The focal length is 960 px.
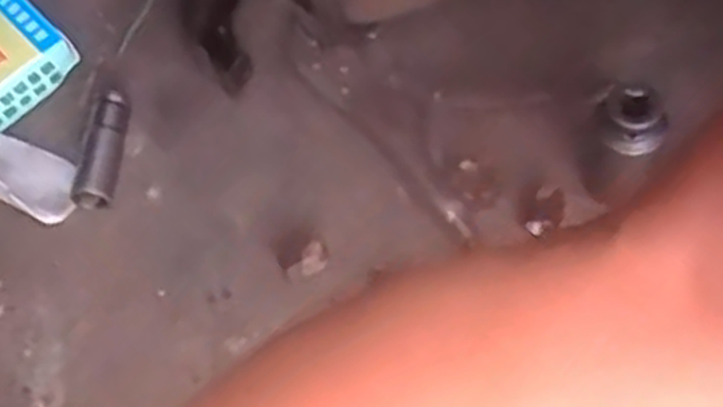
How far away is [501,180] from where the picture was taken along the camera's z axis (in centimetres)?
57.7

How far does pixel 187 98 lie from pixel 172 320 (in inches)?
6.16

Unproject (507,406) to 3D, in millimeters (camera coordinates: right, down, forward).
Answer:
(25, 35, 164)

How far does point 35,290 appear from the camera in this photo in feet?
1.947

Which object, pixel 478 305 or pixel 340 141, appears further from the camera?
pixel 340 141

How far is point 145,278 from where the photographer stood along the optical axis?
587 mm

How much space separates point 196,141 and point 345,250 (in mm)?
132

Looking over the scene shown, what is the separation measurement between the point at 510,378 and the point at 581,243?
0.152 feet

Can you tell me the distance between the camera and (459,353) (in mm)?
171

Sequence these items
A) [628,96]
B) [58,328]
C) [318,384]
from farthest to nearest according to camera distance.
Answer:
[58,328]
[628,96]
[318,384]

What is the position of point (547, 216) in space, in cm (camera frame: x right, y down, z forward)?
(10.7, 0.8, 55.1)

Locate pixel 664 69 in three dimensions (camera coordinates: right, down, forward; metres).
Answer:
(0.195, -0.086, 0.614)

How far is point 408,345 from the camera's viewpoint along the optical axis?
0.174 metres

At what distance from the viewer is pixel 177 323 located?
0.570m

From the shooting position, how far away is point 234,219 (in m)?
0.593

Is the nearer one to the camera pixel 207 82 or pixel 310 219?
pixel 310 219

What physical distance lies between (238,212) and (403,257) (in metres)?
0.109

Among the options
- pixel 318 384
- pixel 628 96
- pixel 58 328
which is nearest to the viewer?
pixel 318 384

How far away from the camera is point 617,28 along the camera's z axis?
2.060 ft

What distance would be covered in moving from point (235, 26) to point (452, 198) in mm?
203

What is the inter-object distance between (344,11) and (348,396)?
18.73 inches

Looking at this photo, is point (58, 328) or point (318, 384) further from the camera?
point (58, 328)

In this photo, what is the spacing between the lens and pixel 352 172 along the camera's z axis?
1.924 feet
